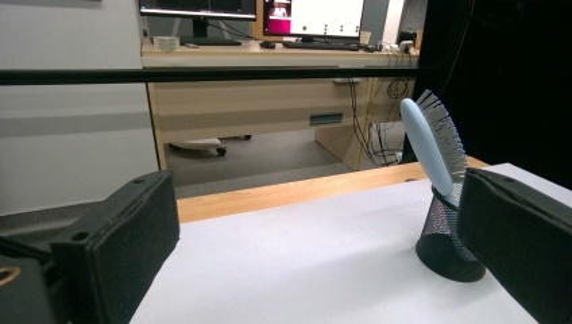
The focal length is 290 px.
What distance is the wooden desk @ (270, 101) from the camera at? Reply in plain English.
The picture puts the wooden desk @ (270, 101) at a depth of 1.51 metres.
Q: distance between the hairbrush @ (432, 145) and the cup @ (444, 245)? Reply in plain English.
The distance separating the hairbrush @ (432, 145) and the cup @ (444, 245) is roughly 0.13 metres.
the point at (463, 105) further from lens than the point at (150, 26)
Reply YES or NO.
NO
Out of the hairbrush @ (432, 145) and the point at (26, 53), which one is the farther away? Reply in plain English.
When the hairbrush @ (432, 145) and the point at (26, 53) are compared by camera distance, the farther is the point at (26, 53).
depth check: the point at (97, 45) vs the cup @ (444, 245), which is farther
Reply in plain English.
Looking at the point at (97, 45) and the cup @ (444, 245), the one further back is the point at (97, 45).
